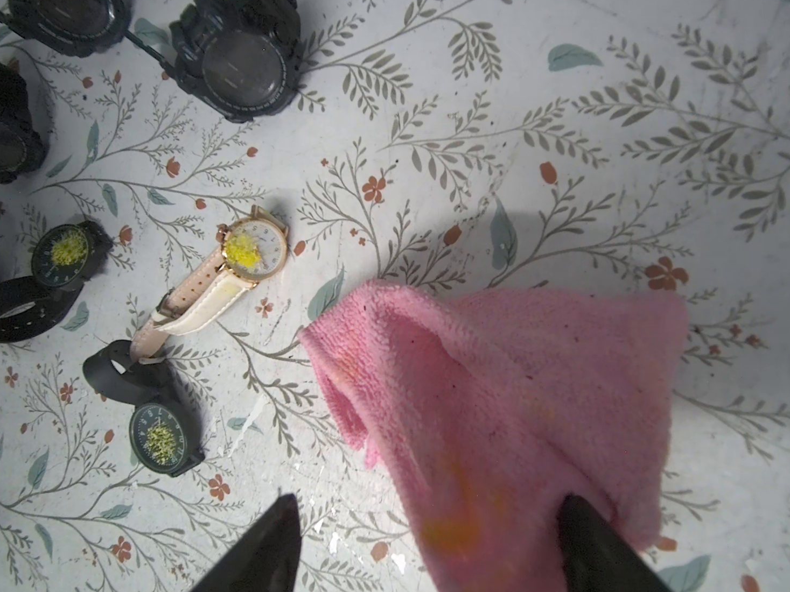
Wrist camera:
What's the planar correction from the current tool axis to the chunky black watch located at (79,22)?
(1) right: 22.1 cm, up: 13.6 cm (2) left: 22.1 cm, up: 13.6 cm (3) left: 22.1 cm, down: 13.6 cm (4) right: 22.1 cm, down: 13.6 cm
(2)
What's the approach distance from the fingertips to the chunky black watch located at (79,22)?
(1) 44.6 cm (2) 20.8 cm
(2)
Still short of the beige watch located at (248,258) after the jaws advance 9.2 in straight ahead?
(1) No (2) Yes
(1)
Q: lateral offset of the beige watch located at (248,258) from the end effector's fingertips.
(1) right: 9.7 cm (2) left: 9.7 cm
(2)
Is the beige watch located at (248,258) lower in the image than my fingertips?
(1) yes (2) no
(2)
